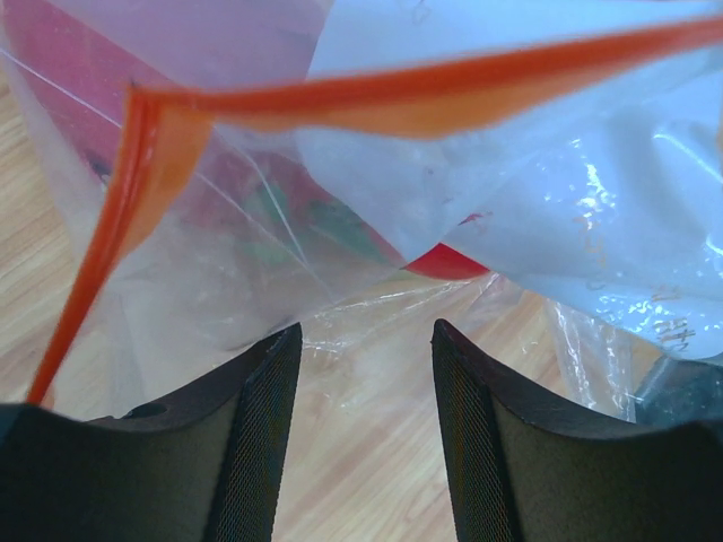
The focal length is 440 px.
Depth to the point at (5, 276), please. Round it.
18 centimeters.
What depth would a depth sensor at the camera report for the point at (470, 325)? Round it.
26 centimeters.
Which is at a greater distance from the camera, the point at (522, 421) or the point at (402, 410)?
The point at (402, 410).
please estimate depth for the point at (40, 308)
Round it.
18 centimeters.
